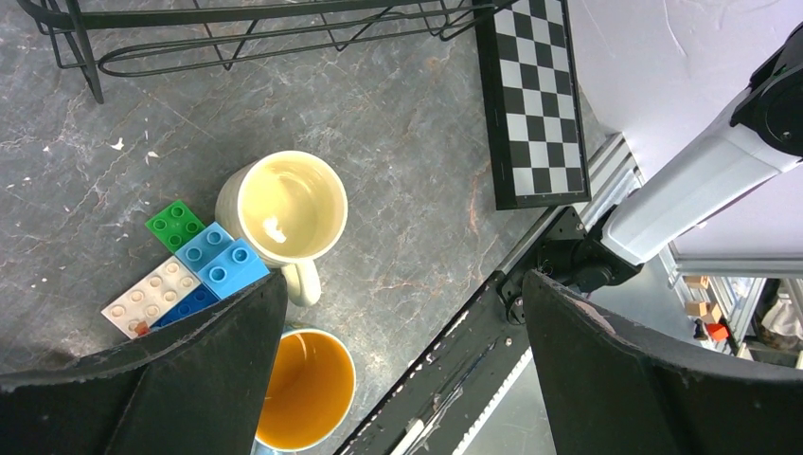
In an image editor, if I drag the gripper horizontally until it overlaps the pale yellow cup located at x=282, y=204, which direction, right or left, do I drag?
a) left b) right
a) left
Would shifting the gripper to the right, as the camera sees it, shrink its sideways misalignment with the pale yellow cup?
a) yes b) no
b) no
